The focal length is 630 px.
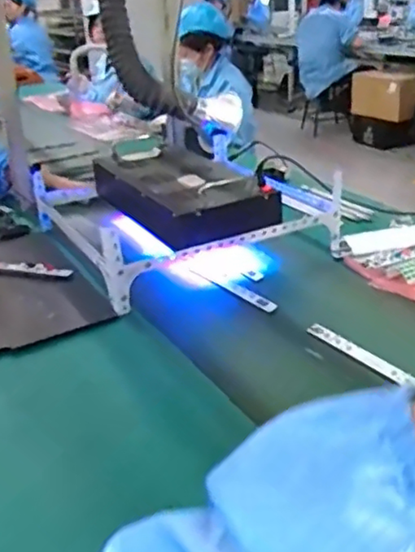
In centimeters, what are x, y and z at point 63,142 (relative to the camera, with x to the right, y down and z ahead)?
(-51.8, -48.1, 227.9)

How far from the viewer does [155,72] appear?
1.632 metres

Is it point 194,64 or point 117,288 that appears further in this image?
point 194,64

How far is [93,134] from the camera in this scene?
7.889 feet

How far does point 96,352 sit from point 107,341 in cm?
2.6

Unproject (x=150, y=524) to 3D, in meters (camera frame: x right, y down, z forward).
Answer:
(-0.030, 0.132, 0.346)

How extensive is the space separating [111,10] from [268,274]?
35.61 inches

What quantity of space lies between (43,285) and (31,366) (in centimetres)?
22.5

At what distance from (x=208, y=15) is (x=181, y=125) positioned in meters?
0.780

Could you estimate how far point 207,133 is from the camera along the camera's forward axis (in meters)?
1.628

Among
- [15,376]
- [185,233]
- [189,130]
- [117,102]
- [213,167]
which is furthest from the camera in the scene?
[117,102]

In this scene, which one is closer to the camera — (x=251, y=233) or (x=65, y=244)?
(x=251, y=233)

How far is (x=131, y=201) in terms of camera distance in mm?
1377

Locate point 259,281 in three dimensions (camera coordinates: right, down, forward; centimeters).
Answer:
(10.5, 1.1, 125.0)

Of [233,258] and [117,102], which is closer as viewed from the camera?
[233,258]

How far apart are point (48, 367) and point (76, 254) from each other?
49.5cm

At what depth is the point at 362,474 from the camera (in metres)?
0.231

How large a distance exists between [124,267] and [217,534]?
32.58 inches

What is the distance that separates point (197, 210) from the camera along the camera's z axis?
1162 mm

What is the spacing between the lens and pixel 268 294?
50.06 inches

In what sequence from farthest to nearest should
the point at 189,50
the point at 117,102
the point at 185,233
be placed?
the point at 117,102 → the point at 189,50 → the point at 185,233

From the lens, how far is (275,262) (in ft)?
4.109

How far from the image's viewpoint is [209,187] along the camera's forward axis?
1.175m
